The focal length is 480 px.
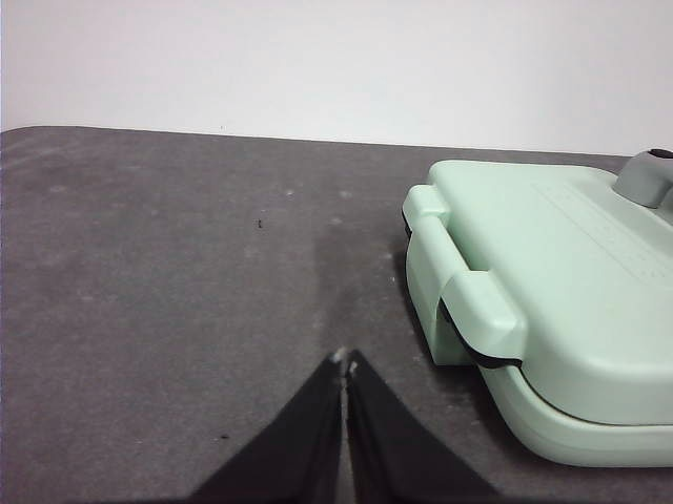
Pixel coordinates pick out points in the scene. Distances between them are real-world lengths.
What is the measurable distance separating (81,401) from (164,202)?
0.864ft

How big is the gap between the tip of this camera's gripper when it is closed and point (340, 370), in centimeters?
1.5

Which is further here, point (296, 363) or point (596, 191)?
point (596, 191)

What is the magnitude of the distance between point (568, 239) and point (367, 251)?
0.603 feet

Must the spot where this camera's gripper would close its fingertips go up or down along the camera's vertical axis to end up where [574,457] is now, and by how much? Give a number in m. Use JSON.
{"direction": "down", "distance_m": 0.064}

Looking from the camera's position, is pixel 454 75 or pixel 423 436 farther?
pixel 454 75

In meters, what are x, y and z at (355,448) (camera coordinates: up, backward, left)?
(-0.043, -0.105, -0.003)

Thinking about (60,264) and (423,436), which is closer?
(423,436)

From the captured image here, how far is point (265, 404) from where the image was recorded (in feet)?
0.893

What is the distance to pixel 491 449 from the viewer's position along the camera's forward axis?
260 mm

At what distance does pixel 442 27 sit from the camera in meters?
0.653

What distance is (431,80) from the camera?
2.257 feet

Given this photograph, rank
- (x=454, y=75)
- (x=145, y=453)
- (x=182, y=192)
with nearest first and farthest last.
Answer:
(x=145, y=453) → (x=182, y=192) → (x=454, y=75)

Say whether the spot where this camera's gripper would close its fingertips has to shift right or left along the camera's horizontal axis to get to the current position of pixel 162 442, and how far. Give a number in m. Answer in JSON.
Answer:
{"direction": "left", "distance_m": 0.094}

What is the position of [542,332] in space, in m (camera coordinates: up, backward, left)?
(-0.037, -0.219, -0.090)

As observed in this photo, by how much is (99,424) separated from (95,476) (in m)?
0.031

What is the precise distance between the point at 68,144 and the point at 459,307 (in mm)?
570

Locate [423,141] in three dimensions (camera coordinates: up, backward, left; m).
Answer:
(0.171, -0.732, -0.121)

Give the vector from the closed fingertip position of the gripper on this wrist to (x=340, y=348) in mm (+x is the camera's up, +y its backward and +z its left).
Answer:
(-34, -194, 4)

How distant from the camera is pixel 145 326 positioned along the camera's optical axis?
32.1 centimetres

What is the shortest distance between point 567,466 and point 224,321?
0.225 meters

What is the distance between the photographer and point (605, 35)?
0.677 meters

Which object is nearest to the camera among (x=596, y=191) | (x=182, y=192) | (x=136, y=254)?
(x=596, y=191)

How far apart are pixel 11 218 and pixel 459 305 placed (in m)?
0.406

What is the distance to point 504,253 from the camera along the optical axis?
0.890ft

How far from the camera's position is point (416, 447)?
76mm

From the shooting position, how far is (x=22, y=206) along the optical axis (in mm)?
453
